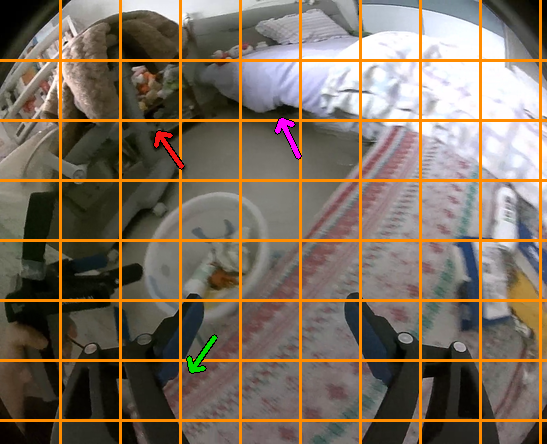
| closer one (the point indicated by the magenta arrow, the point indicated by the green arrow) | The point indicated by the green arrow. |
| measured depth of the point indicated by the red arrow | 118 centimeters. |
